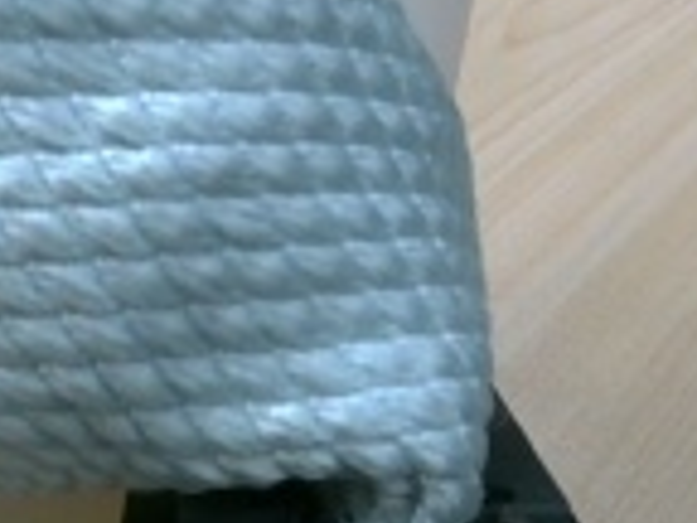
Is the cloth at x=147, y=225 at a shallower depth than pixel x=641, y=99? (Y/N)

Y

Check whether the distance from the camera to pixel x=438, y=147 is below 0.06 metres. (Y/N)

N

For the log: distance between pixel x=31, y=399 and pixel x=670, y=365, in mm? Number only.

176

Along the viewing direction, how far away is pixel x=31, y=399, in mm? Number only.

75

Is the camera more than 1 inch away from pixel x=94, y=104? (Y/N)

Y

